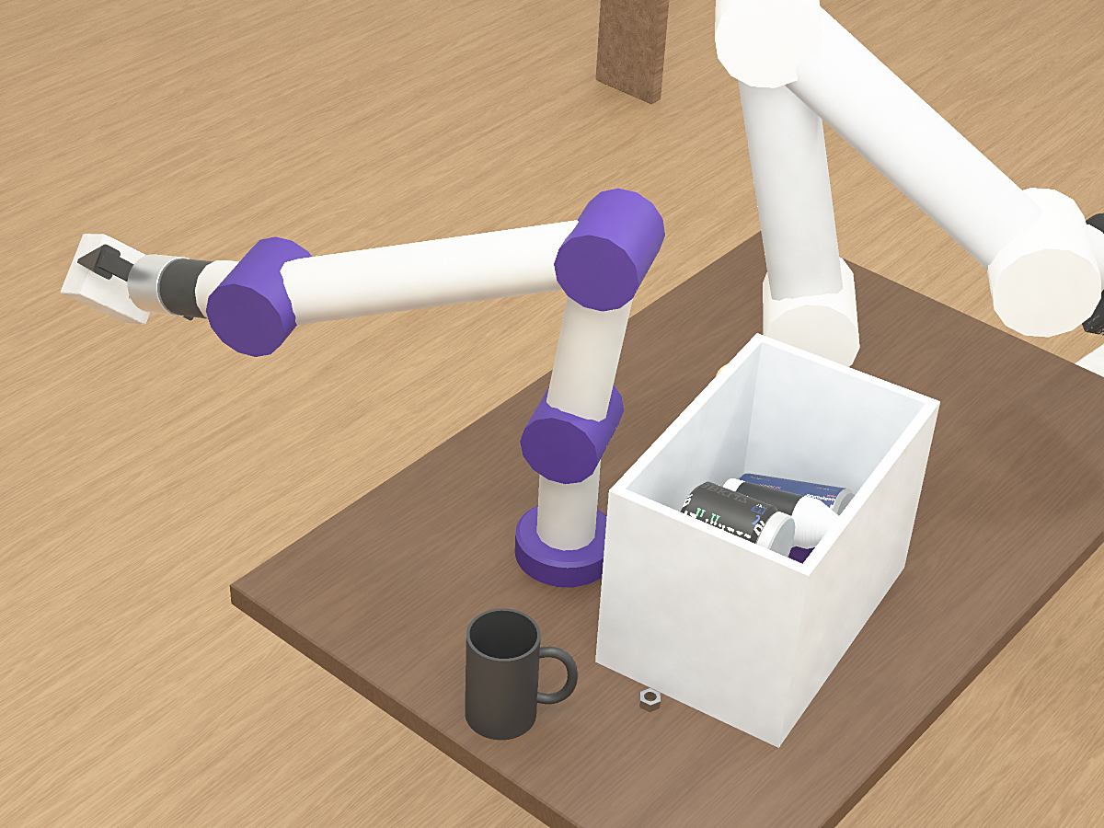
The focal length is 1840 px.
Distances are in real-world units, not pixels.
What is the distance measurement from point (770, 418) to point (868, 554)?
0.688 feet

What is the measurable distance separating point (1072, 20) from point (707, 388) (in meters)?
3.258

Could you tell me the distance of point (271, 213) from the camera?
12.454ft

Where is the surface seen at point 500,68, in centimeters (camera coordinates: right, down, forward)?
(-12.1, -81.6, 434.3)

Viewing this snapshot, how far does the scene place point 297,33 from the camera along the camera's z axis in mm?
4441

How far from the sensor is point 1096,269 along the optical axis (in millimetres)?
1792

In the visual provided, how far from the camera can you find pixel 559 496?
183.6 centimetres

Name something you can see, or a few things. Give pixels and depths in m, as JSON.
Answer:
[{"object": "nut", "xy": [649, 704], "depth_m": 1.748}]

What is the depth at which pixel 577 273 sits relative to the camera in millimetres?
1654

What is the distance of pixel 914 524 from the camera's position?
1985 millimetres

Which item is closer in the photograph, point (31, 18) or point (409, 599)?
point (409, 599)

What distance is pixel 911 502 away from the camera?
1846 mm

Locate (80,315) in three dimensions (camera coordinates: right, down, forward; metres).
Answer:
(-0.894, -0.187, 3.486)

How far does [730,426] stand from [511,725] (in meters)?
0.390

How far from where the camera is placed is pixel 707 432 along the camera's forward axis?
5.963 ft

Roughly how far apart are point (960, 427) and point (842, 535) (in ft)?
1.749

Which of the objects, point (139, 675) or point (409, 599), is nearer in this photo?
point (409, 599)

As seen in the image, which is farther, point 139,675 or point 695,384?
point 139,675
